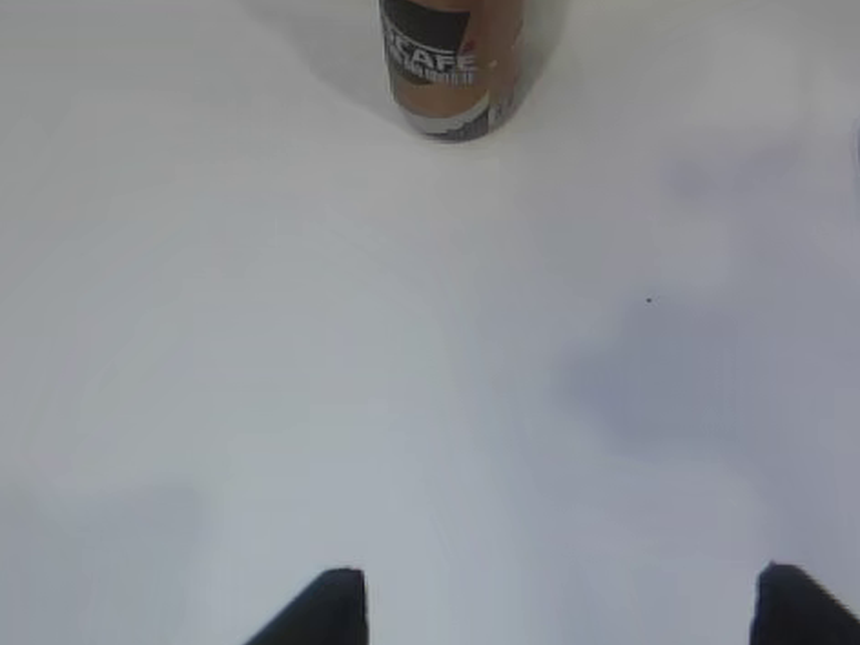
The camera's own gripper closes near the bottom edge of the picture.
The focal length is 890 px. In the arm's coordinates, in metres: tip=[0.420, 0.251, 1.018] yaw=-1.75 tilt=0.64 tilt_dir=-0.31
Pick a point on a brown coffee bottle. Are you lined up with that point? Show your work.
Brown coffee bottle: pixel (452, 37)
Going straight down, the gripper lands at: (491, 633)
Error right in the picture ≈ -0.021 m
Error up in the picture ≈ 0.218 m
Picture right, in the arm's axes = (cos(yaw), sin(yaw)) = (cos(-1.75), sin(-1.75)) = (-0.178, -0.984)
Picture up, in the arm's axes = (-sin(yaw), cos(yaw)) = (0.984, -0.178)
Move = error right × picture right + error up × picture up = -0.021 × (-0.178, -0.984) + 0.218 × (0.984, -0.178) = (0.218, -0.018) m
New position = tip + move = (0.420, 0.251) + (0.218, -0.018) = (0.638, 0.233) m
Length of the move = √(0.218² + (-0.018)²) = 0.219 m
Lined up (within 0.02 m)? 0.219 ≥ 0.02, so no
